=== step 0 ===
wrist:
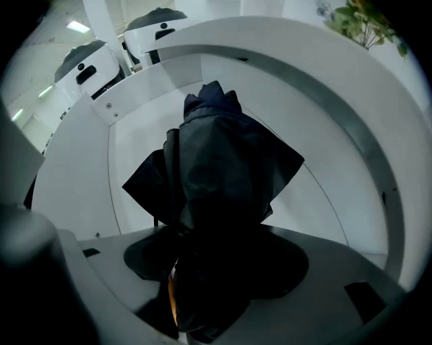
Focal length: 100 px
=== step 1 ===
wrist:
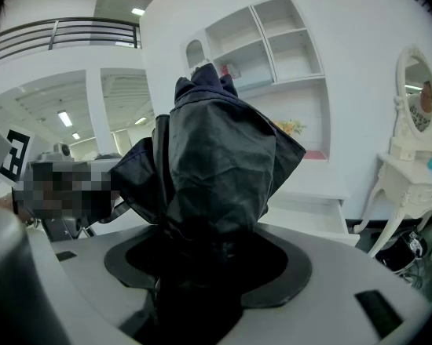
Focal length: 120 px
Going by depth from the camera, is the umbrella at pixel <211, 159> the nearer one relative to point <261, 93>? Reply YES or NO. YES.
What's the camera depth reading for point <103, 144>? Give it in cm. 109.9
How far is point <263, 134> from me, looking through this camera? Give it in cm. 7.8
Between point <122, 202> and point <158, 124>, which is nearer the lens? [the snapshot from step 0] point <122, 202>
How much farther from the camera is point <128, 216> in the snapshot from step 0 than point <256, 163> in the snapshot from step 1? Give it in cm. 12.3
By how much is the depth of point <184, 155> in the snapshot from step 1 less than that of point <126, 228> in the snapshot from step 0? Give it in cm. 11.6
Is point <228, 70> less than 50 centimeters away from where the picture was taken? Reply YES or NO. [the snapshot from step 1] NO.
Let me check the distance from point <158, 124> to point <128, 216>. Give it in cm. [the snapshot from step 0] 30.7
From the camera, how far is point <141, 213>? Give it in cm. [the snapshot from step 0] 20.2
